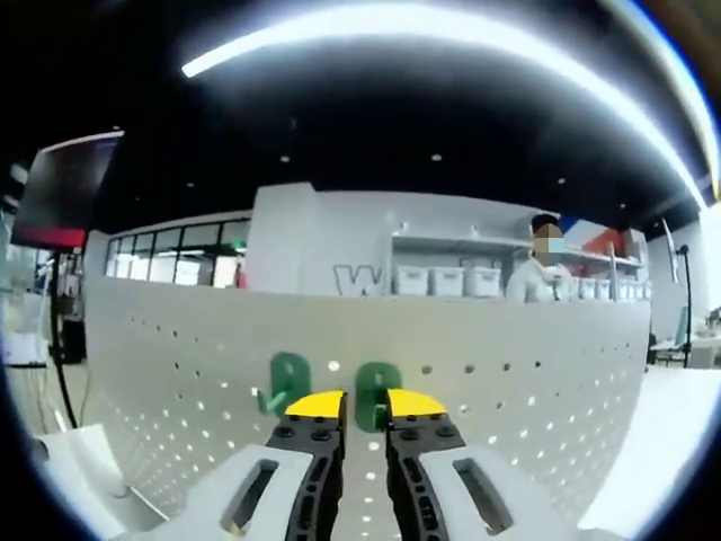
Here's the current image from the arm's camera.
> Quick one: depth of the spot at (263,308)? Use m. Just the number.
0.13
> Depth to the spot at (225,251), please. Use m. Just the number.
3.44
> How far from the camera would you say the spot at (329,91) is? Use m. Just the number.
1.44
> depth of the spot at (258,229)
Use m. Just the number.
2.71
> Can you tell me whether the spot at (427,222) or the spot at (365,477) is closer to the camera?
spot at (365,477)
